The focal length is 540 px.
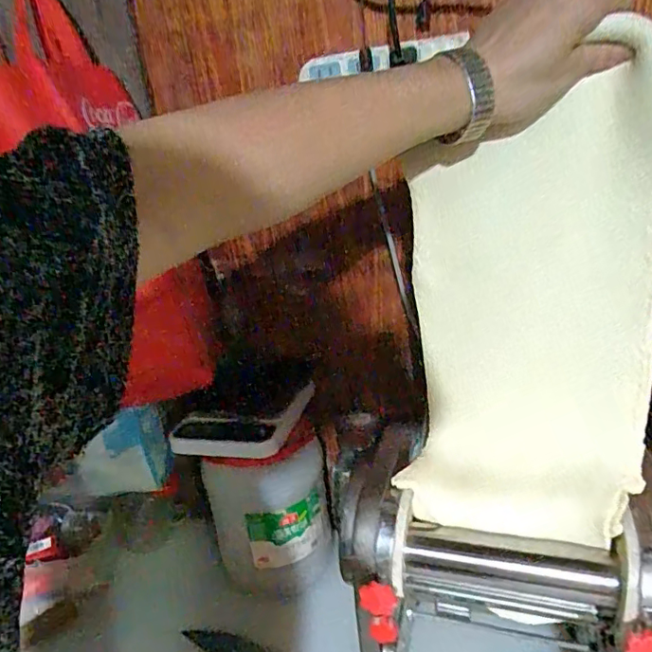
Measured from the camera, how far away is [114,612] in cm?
76.2

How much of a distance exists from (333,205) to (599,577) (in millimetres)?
463

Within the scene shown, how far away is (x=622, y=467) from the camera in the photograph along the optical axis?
47.8 centimetres

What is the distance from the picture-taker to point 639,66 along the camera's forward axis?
0.381 m

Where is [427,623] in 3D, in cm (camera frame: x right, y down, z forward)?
(13.2, 38.9, 67.7)

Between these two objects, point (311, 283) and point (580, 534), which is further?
point (311, 283)

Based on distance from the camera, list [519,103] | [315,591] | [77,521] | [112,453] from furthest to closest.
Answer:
[77,521] → [315,591] → [112,453] → [519,103]

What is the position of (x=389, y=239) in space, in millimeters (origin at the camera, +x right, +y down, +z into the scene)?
(76, -104, 675)

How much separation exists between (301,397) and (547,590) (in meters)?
0.357

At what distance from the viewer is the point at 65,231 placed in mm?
246

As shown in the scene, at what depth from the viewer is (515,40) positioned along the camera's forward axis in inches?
14.30

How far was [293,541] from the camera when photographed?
0.713 meters

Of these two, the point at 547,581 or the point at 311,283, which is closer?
the point at 547,581

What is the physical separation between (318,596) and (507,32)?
70.0 centimetres

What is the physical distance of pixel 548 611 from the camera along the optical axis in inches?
19.38

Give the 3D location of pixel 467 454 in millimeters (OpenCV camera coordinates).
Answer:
(138, 127, 523)

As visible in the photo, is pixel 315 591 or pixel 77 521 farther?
pixel 77 521

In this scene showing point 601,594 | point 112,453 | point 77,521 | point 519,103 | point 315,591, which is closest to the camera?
point 519,103

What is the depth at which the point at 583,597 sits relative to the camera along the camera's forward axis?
46.9 cm

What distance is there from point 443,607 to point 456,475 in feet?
0.656

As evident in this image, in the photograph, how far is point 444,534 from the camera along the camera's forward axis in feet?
1.665

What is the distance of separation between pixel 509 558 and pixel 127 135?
0.465 meters
